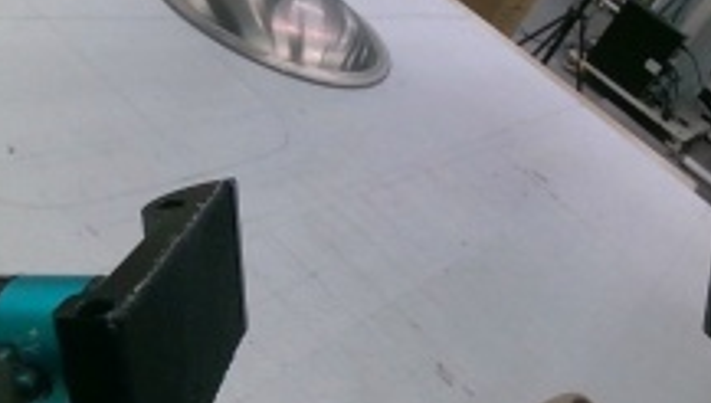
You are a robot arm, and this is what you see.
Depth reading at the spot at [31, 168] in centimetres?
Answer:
About 22.7 cm from the camera.
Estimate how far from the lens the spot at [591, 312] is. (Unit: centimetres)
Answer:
I'd say 31.9 cm.
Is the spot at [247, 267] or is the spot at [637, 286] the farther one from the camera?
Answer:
I think the spot at [637, 286].
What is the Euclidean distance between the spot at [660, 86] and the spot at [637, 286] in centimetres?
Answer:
My estimate is 284.6 cm.
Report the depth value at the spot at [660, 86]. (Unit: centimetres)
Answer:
Its depth is about 291.4 cm.
